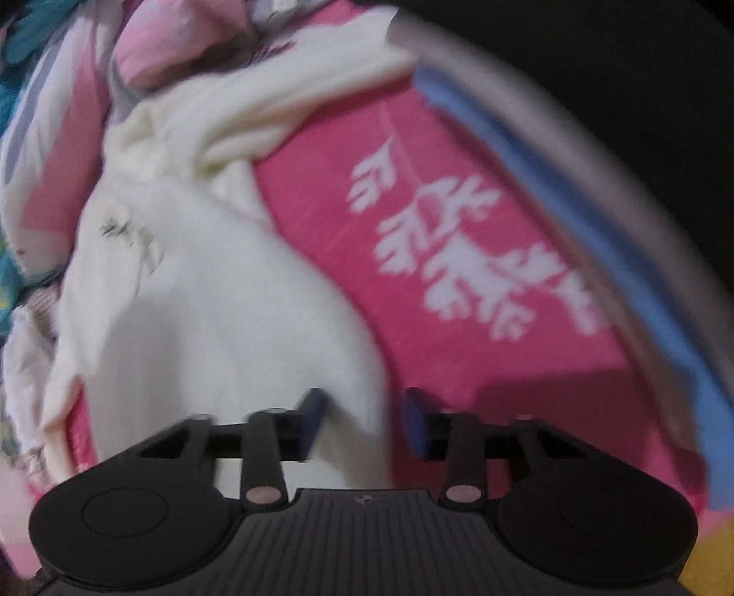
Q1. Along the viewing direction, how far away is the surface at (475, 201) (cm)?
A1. 17.7 cm

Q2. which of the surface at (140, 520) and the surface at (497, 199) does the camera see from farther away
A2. the surface at (497, 199)

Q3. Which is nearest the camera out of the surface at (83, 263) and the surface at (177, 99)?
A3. the surface at (177, 99)

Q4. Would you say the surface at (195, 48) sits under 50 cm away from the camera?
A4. yep

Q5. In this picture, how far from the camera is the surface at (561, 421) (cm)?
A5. 14.0 cm

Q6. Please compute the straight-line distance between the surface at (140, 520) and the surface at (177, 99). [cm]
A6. 40.3 cm

